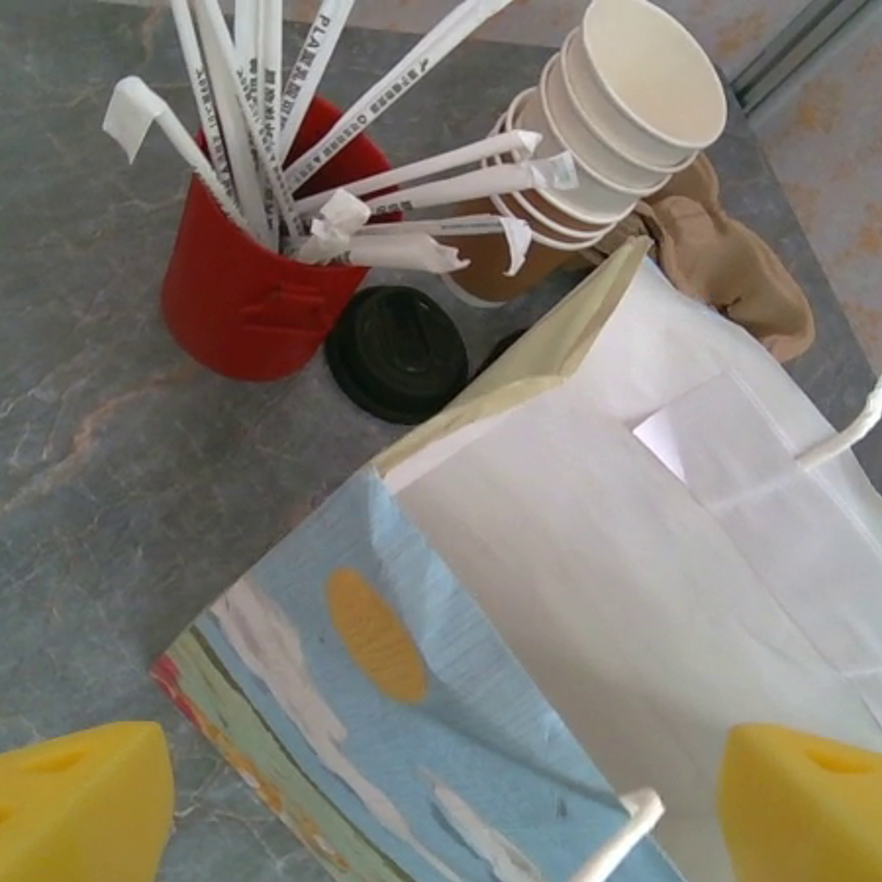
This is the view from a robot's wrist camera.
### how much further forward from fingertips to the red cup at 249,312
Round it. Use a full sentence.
Ignoring sideways offset, the red cup at 249,312 is ahead of the fingertips along the approach axis by 28 centimeters.

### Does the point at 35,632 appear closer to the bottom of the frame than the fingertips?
No.

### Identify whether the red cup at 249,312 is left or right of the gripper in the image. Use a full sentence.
Relative to my fingers, the red cup at 249,312 is on my left.

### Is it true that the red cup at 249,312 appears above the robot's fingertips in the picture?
Yes.

